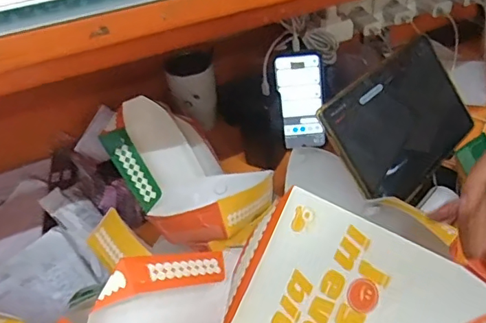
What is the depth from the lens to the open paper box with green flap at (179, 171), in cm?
60.8
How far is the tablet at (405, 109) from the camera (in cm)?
68.6
